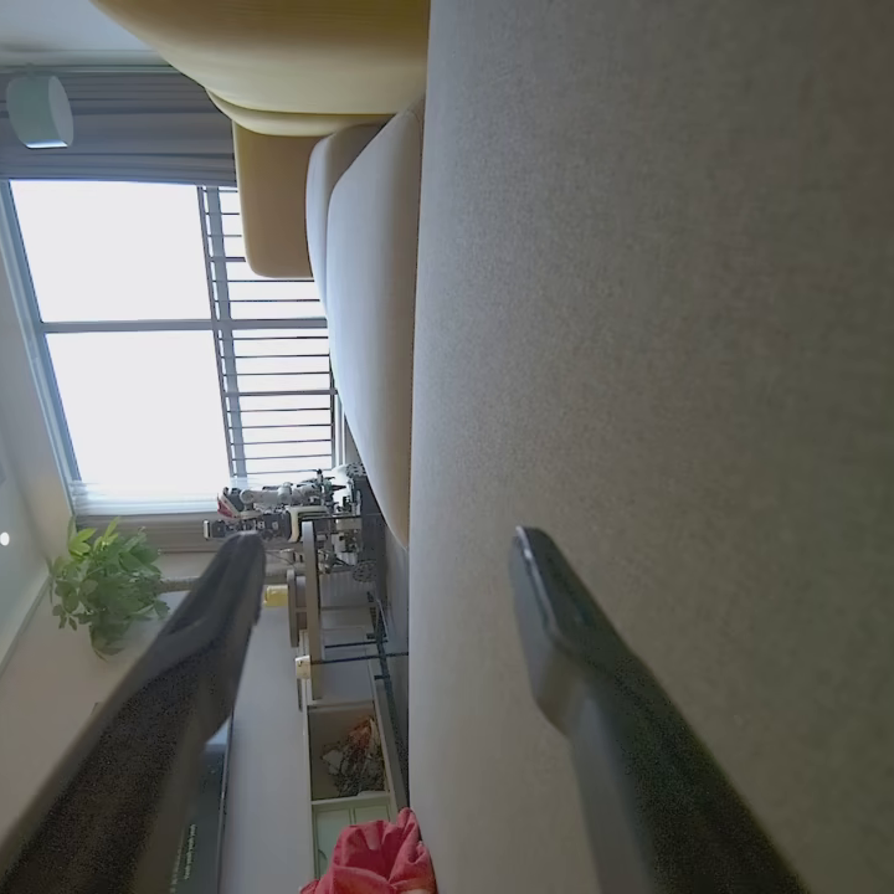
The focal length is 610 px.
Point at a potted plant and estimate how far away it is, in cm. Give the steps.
Position in the image: (108, 585)
Opposite edges: (68, 626), (147, 543)
Apparent size = √((147 - 68)² + (626 - 543)²) = 115 px
Actual size ≈ 55.4 cm
Distance from the camera = focal length · actual size / apparent size = 610 · 55.4 / 115 = 293.9 cm
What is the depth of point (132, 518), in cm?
360.5
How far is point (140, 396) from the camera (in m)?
3.458
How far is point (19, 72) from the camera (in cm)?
262.9
